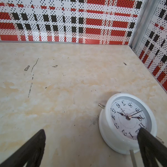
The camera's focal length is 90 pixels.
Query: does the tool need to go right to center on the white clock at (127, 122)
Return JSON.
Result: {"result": true}
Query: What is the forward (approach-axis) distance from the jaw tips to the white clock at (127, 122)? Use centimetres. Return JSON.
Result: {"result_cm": 4.2}
